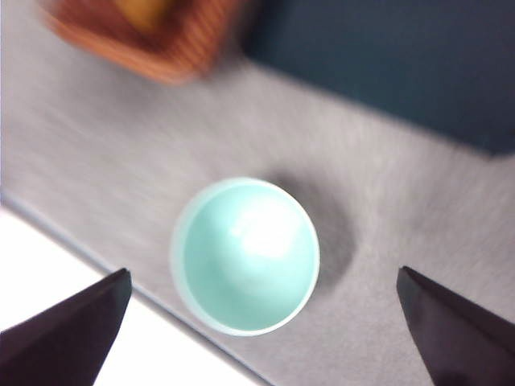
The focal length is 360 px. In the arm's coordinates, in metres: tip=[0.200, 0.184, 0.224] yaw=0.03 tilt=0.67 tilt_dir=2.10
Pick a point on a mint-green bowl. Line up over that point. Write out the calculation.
Mint-green bowl: pixel (245, 252)
Going straight down, the gripper lands at: (346, 272)
Error right in the image ≈ -0.091 m
Error up in the image ≈ 0.016 m
Image right, in the arm's axes = (cos(yaw), sin(yaw)) = (cos(0.03), sin(0.03)) = (1.000, 0.030)
Image up, in the arm's axes = (-sin(yaw), cos(yaw)) = (-0.030, 1.000)
Move = error right × image right + error up × image up = -0.091 × (1.000, 0.030) + 0.016 × (-0.030, 1.000) = (-0.091, 0.013) m
Target = tip + move = (0.200, 0.184) + (-0.091, 0.013) = (0.109, 0.197) m
Distance to move = √((-0.091)² + 0.013²) = 0.092 m
Lined up before the move (within 0.02 m)? 0.092 ≥ 0.02, so no
